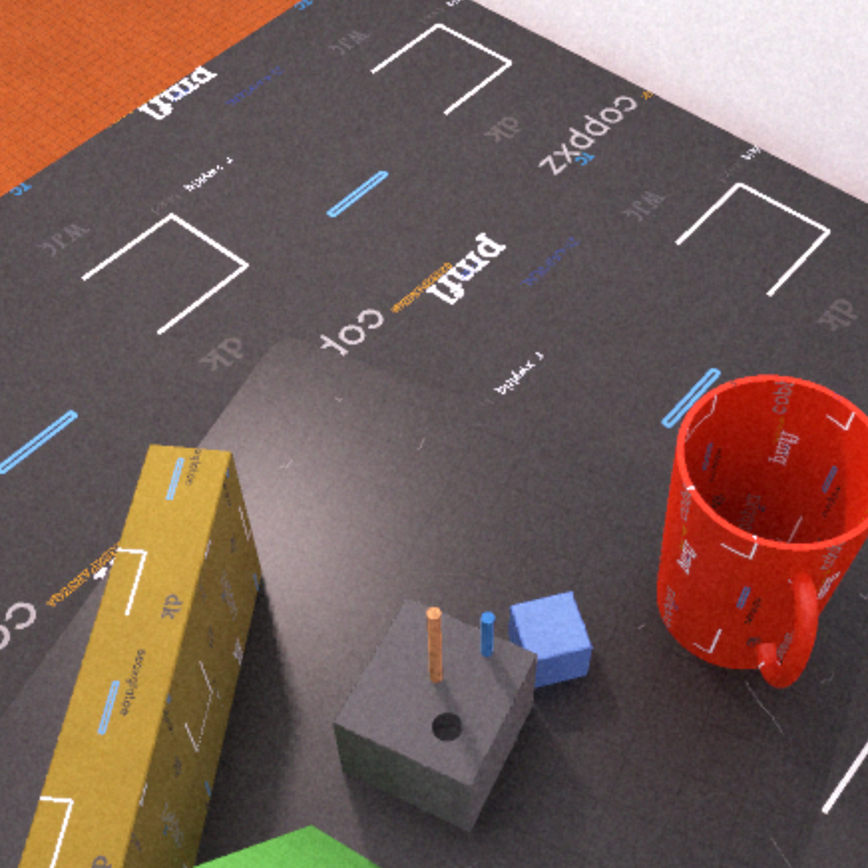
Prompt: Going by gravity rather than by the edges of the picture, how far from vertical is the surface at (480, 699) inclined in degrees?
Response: 90°

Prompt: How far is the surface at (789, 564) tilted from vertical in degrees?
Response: 2°

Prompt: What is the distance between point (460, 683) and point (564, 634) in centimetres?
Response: 7 centimetres

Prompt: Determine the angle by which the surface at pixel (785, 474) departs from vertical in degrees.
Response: 3°

